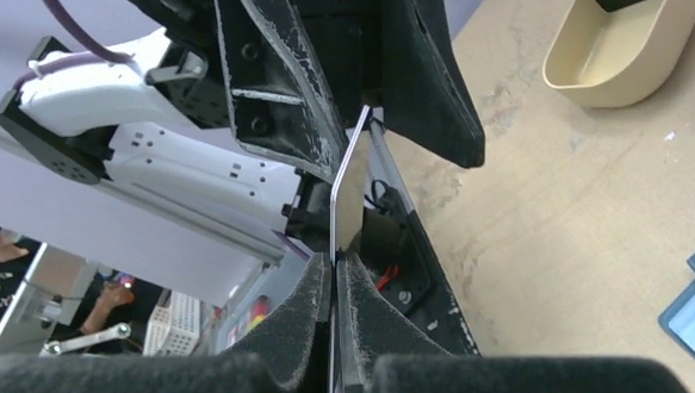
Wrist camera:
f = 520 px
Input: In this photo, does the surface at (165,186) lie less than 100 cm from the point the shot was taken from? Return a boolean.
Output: true
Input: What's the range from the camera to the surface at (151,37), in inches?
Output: 15.1 in.
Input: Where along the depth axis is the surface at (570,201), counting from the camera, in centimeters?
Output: Estimated at 43.2 cm.
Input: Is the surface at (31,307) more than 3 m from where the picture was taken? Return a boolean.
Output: false
